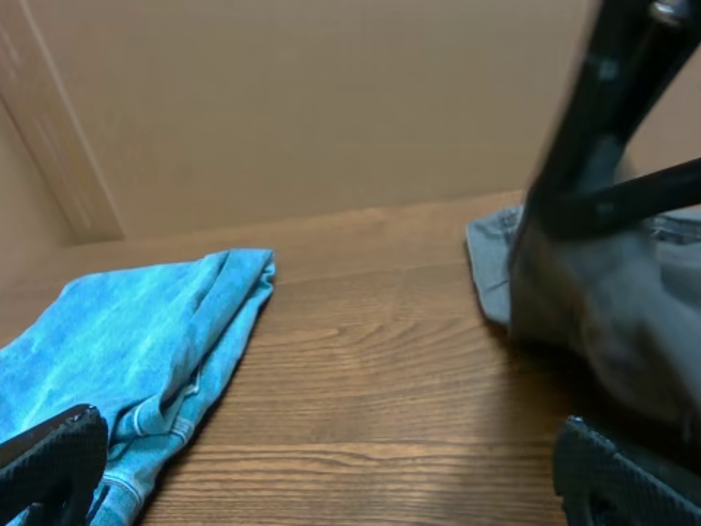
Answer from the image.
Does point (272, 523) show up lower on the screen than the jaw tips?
yes
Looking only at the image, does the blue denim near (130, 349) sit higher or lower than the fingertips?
higher
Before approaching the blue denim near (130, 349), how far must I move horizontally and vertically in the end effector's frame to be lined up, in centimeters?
16.2 cm left and 15.5 cm down
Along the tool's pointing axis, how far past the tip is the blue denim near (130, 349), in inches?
9.3 in
